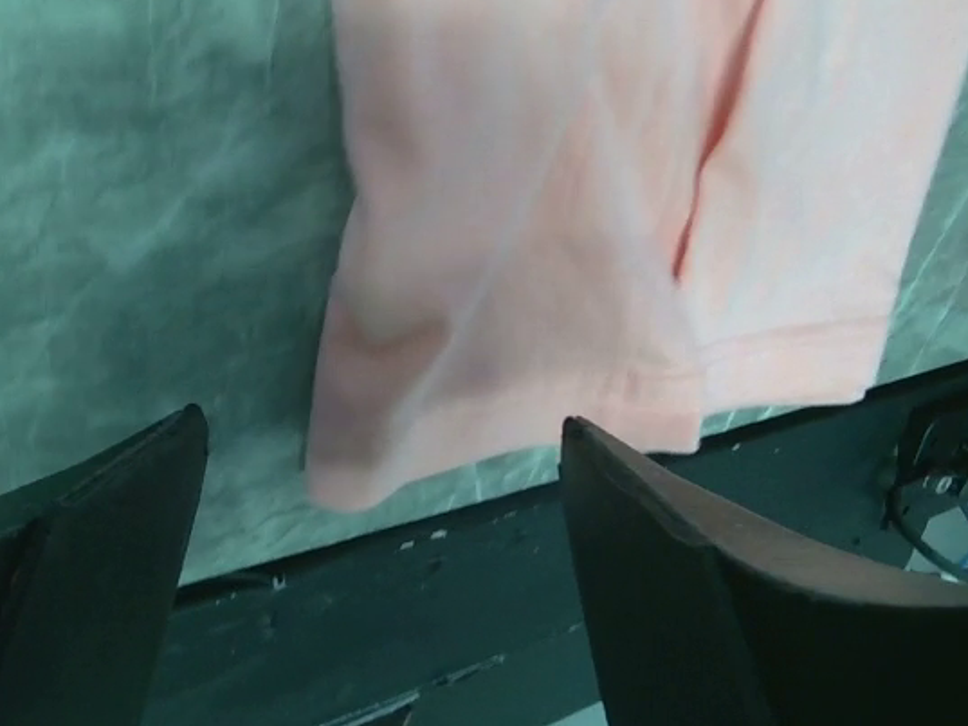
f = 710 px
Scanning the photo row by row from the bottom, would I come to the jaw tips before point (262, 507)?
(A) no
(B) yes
(A)

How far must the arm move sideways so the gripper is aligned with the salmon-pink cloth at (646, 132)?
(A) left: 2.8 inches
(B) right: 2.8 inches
(B)

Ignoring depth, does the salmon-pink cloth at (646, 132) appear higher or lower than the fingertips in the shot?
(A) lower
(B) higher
(B)

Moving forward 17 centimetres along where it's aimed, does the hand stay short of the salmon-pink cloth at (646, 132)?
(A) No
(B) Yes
(A)

